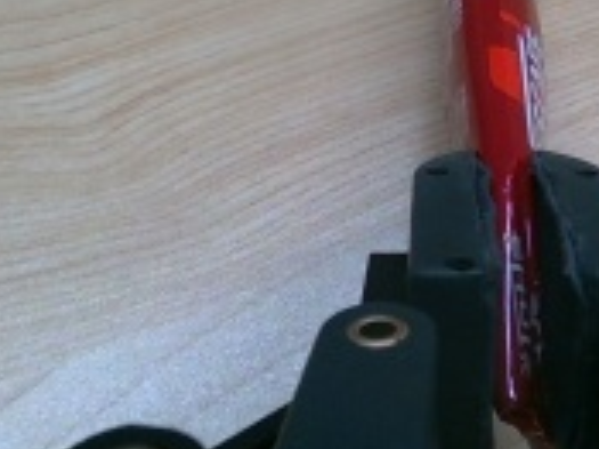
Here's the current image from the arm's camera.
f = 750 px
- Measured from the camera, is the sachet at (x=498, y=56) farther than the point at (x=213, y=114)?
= No.
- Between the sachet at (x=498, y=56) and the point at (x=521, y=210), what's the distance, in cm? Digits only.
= 3.5
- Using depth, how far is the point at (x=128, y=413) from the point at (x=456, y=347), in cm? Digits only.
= 6.6
